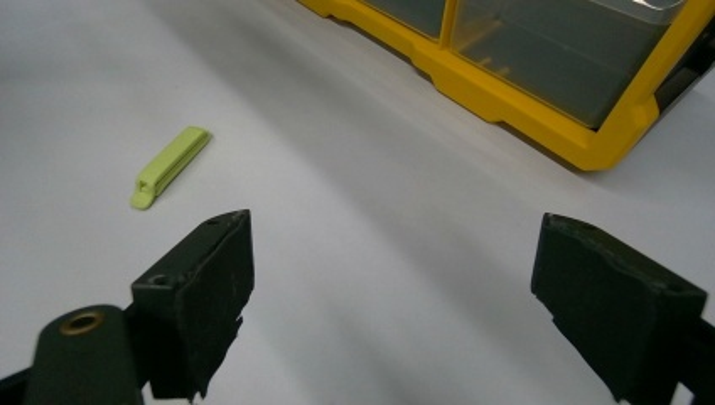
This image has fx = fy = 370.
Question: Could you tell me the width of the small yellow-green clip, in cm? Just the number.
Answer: 1.6

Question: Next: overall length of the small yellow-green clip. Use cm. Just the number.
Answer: 6.5

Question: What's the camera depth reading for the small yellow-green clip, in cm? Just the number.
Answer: 22.5

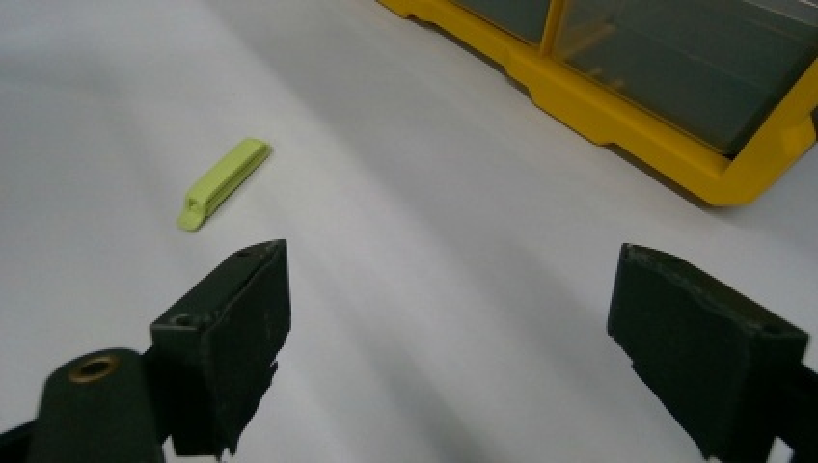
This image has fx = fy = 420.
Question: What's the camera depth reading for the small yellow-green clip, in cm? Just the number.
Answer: 22.5

